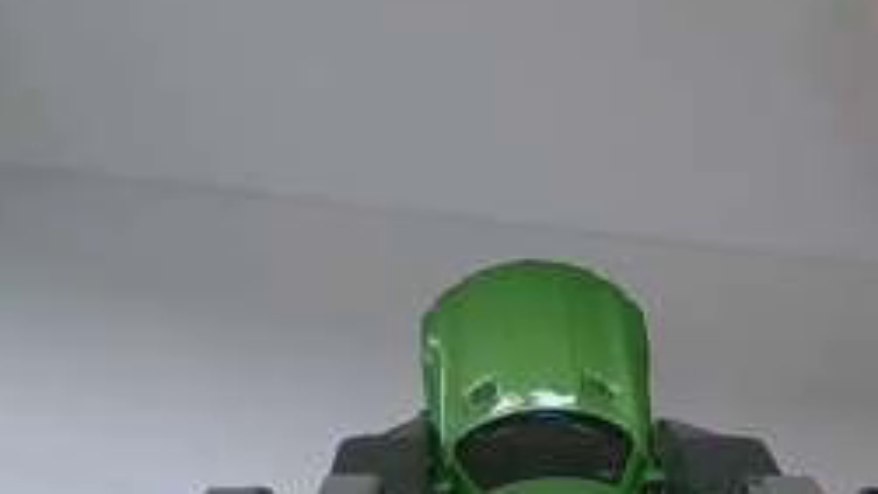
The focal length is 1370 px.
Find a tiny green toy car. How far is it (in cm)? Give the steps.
Location: (533, 352)
Endpoints: (430, 438), (653, 417)
Size in pixels = √((653 − 430)² + (438 − 417)²) = 224 px
True size ≈ 3.4 cm
Distance from the camera = focal length × true size ÷ size in pixels = 1370 × 3.4 ÷ 224 = 20.8 cm
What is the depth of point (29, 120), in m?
0.488
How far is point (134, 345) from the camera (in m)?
0.361
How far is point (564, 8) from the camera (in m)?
0.389
